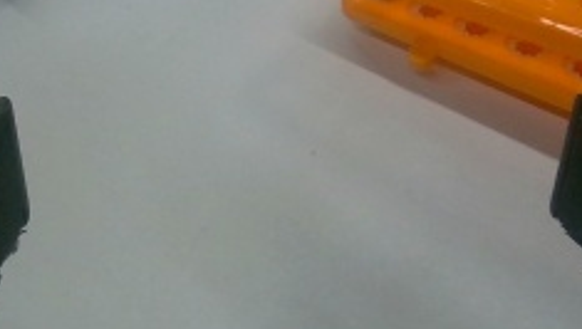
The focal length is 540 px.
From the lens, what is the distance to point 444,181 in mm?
206

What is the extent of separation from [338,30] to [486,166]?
101mm

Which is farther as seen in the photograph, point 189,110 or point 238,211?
point 189,110

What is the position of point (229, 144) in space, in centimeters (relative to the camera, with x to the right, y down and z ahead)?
(-2.7, -0.9, 23.0)

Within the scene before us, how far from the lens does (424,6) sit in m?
0.227

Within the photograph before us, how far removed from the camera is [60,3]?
1.033ft

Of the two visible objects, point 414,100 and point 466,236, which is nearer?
point 466,236

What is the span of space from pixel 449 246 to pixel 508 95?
0.076 metres

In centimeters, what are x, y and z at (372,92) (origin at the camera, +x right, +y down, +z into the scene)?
(3.5, -3.2, 23.7)

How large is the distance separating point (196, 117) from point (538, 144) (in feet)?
0.459

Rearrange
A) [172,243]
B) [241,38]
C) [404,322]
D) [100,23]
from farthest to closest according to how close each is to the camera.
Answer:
[100,23] → [241,38] → [172,243] → [404,322]

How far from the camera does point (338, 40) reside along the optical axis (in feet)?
0.855

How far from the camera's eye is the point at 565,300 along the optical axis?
17.5cm

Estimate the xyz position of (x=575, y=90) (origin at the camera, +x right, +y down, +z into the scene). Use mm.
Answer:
(99, -26, 195)

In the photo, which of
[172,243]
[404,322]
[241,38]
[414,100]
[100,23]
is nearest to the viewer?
[404,322]

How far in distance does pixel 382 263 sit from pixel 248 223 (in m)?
0.051

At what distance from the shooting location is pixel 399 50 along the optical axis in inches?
9.85

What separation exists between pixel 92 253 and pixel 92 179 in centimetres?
3.6

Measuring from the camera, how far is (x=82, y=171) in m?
0.230

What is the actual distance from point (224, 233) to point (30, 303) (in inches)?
2.95

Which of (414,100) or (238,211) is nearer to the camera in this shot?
(238,211)

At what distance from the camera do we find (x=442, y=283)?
183 millimetres

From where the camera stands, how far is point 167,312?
18.7cm
